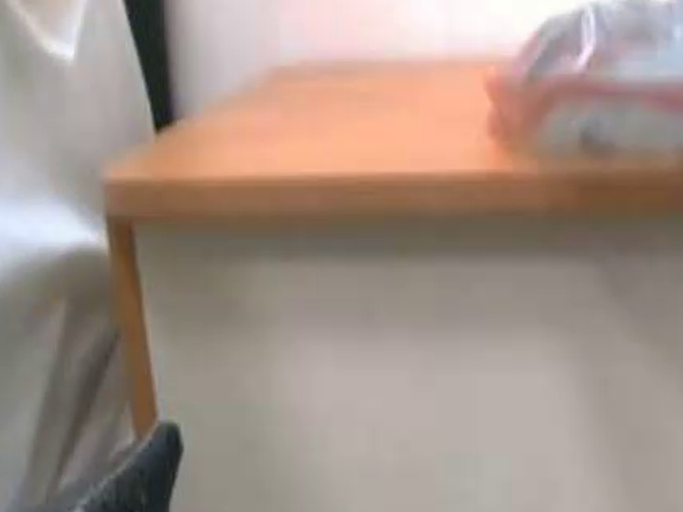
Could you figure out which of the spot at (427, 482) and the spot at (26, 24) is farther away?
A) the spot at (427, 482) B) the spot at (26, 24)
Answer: B
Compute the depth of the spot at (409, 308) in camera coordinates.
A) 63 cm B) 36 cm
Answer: B
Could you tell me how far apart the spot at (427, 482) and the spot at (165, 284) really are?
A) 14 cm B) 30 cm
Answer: A
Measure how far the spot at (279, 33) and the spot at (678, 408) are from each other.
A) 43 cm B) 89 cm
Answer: A
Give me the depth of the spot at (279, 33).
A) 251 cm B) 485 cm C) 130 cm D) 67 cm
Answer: D
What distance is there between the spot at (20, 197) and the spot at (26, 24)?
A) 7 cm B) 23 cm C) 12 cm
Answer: A
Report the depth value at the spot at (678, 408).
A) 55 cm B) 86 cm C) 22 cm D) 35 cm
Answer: D
